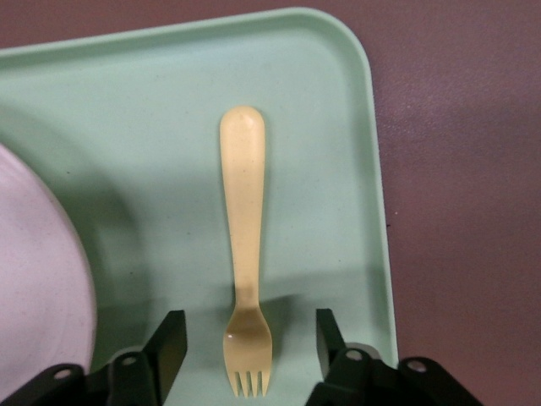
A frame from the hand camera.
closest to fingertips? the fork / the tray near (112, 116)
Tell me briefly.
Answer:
Looks like the fork.
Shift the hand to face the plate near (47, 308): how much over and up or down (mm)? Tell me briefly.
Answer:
Just 107 mm left and 5 mm up.
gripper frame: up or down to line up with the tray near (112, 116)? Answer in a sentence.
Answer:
It's up.
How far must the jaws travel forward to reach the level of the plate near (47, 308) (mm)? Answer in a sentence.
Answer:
It's 7 mm.
